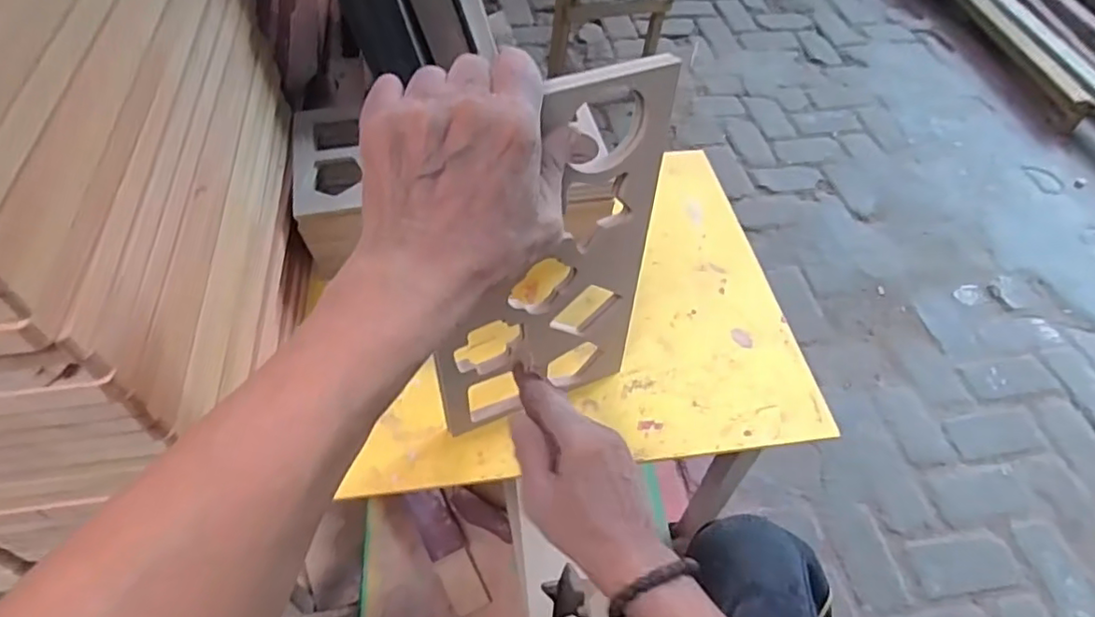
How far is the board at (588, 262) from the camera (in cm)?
42.4
